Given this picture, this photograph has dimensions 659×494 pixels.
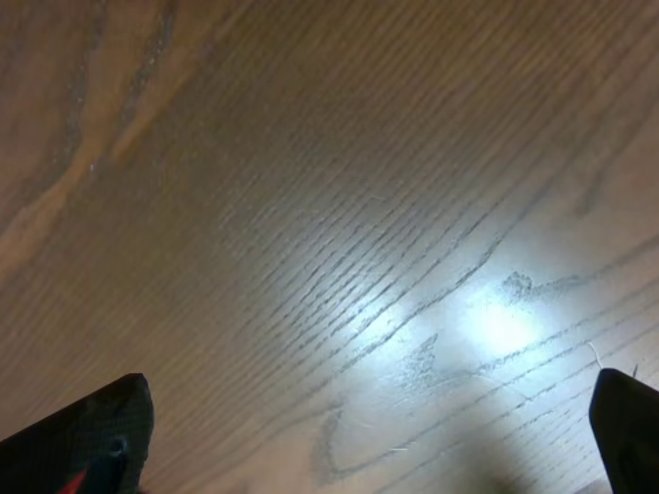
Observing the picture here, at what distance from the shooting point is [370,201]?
0.220 m

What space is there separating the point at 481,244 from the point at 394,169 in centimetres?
6.0

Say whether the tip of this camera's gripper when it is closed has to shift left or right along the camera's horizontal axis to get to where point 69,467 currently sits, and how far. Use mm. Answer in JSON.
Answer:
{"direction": "left", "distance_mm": 50}

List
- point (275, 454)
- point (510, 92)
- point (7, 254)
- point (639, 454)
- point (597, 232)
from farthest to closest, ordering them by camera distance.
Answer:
point (275, 454), point (7, 254), point (597, 232), point (510, 92), point (639, 454)

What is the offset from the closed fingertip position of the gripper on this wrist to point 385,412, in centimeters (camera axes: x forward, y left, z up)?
(17.4, -2.6, -6.6)

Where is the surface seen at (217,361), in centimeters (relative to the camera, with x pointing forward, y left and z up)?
(26.1, 6.3, -6.6)

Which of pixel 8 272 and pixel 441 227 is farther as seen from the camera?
pixel 8 272

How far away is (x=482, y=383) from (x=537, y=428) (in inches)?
2.07

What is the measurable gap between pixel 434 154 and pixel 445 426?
168 millimetres

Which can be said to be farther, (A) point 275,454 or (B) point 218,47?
(A) point 275,454

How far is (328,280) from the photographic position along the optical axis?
0.779ft

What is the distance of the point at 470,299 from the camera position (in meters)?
0.237

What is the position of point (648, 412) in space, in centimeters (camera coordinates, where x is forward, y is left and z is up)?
(7.2, -5.6, -2.9)

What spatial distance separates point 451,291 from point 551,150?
8.7cm

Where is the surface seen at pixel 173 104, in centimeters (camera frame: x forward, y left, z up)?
(20.9, 7.0, 6.5)

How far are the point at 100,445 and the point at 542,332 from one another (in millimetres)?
228

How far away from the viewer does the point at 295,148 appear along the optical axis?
8.37 inches

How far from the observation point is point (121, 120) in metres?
0.213

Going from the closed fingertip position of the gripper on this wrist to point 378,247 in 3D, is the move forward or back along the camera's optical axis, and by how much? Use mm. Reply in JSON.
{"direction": "forward", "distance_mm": 134}

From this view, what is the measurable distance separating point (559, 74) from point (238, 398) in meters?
0.244

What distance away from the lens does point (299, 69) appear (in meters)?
0.199

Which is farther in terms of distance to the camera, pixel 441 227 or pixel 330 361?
pixel 330 361

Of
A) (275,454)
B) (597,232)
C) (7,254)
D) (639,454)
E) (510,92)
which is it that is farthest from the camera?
(275,454)

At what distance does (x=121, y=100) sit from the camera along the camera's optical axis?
21.0 cm

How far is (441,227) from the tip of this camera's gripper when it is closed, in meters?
0.144

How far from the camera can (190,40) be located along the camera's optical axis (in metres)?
0.198

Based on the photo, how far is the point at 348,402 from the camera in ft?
0.877
